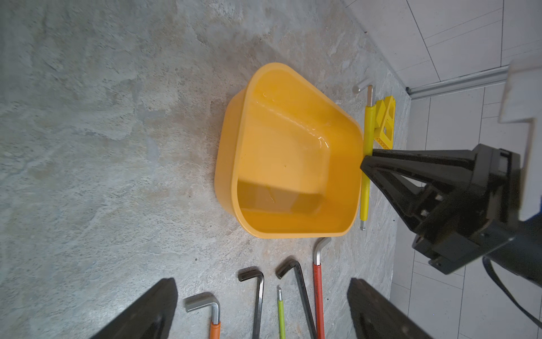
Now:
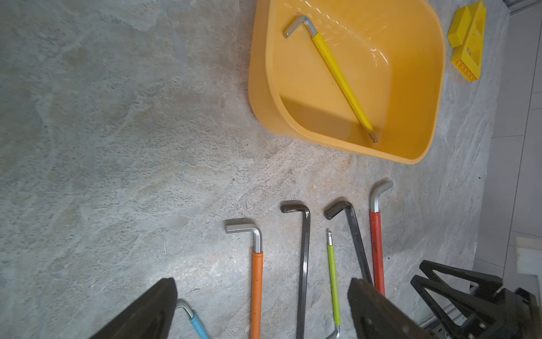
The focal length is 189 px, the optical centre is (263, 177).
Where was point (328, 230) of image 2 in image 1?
[278, 287]
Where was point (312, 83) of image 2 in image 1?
[269, 167]
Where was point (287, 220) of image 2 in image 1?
[244, 285]
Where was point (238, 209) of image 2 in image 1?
[199, 286]
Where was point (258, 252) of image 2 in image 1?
[216, 323]
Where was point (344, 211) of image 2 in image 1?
[292, 268]
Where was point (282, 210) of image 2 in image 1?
[239, 279]
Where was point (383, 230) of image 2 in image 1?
[323, 276]
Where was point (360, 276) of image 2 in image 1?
[304, 321]
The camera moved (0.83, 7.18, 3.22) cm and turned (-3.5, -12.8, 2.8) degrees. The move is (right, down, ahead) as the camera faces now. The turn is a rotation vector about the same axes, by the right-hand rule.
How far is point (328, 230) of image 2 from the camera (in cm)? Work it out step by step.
Match in image 1: (278, 287)
Lens distortion: small, but non-square pixels can throw off triangulation
Depth ~ 26.1 cm
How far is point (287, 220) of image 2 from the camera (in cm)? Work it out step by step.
Match in image 1: (244, 285)
Lens distortion: small, but non-square pixels can throw off triangulation
Depth ~ 22.7 cm
